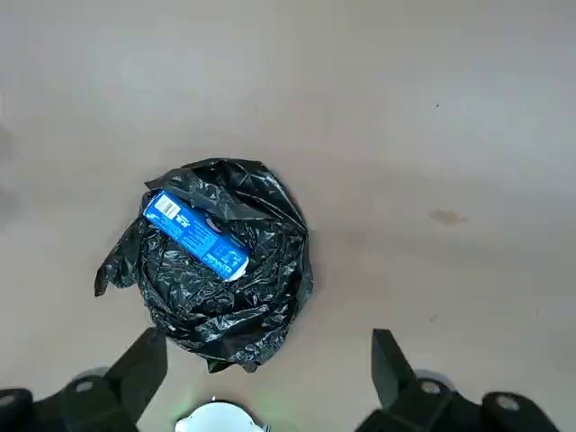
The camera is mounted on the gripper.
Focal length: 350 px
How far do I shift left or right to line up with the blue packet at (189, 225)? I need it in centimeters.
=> 15.9 cm to the left.
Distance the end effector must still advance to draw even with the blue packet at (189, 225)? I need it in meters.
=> 0.402 m.
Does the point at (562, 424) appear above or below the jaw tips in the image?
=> Below.
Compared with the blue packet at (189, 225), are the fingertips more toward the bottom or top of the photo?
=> Bottom.
